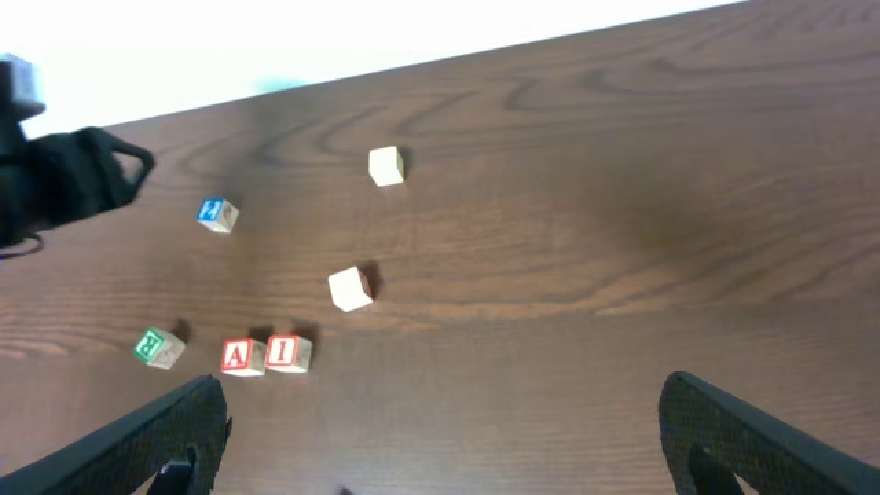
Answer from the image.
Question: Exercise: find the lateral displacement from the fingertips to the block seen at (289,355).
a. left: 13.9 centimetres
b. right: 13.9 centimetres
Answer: a

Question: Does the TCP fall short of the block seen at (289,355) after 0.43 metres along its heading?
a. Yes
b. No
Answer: b

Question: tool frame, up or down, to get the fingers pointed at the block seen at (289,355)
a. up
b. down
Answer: b

